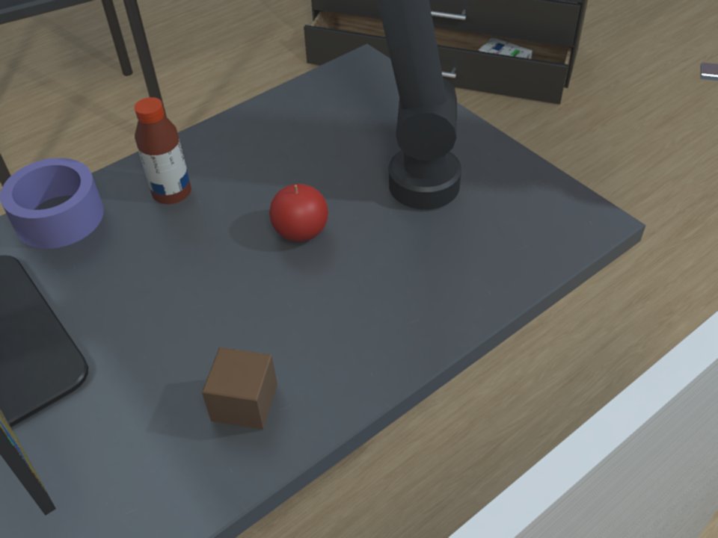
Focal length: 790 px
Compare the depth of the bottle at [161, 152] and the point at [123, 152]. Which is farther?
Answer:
the point at [123, 152]
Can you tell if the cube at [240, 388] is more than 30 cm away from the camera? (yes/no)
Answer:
yes
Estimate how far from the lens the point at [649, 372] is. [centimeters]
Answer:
approx. 44.2 cm
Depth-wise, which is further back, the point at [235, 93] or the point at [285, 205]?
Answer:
the point at [235, 93]
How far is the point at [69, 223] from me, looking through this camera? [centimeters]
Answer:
approx. 87.8 cm
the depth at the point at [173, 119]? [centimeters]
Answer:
approx. 205.4 cm
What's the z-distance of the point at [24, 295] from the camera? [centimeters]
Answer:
approx. 83.4 cm
